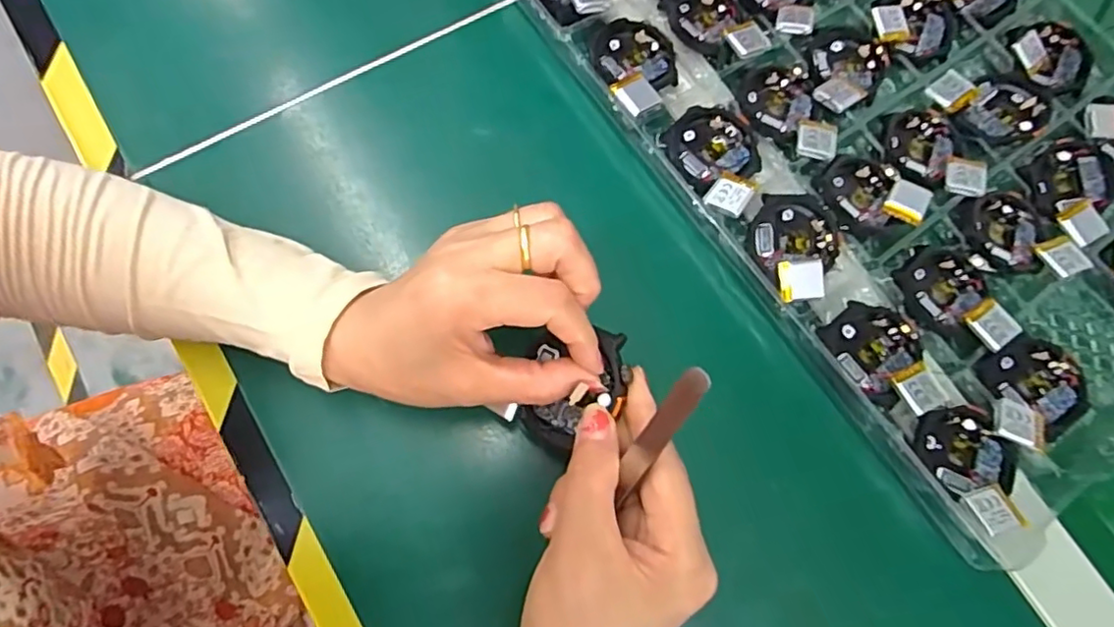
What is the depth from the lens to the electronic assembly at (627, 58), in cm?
34.9
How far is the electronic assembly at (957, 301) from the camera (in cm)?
33.3
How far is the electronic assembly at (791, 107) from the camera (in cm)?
35.5
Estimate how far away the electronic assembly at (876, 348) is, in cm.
31.7
